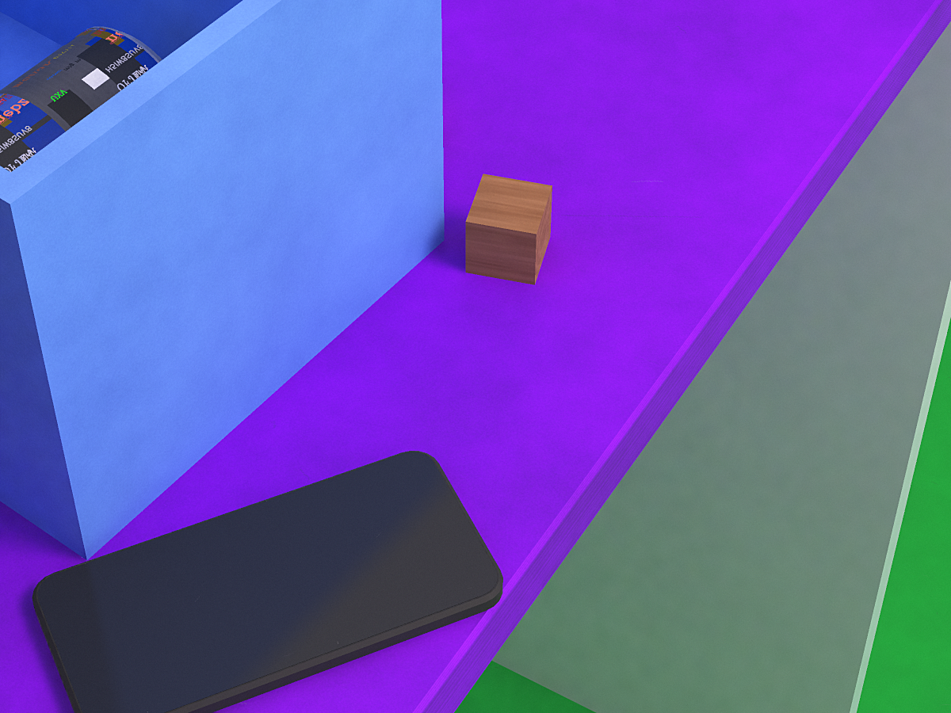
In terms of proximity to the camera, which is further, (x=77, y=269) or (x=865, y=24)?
(x=865, y=24)

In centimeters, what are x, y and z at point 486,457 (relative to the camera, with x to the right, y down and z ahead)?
(0.4, 3.6, 78.2)

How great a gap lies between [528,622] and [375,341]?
0.878m

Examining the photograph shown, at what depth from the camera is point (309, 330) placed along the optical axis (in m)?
0.803

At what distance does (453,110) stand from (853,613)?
0.655 meters

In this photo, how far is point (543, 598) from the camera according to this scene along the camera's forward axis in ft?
5.366

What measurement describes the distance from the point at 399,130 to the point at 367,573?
0.164 meters

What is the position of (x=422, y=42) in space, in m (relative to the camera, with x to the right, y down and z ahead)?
(-0.019, -0.112, 0.772)

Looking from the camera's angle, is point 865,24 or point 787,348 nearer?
point 865,24

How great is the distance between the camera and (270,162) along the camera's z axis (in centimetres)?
72.8

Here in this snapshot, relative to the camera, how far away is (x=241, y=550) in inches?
29.27

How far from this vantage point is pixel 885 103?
946 mm

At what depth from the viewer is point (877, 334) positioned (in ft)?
4.130

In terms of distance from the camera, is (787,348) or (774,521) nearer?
(787,348)

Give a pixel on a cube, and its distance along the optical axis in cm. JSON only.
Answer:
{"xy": [508, 229], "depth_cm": 82.2}

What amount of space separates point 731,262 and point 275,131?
21.4 centimetres

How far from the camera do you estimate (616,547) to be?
5.055 ft

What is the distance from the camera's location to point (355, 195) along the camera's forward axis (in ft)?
2.572
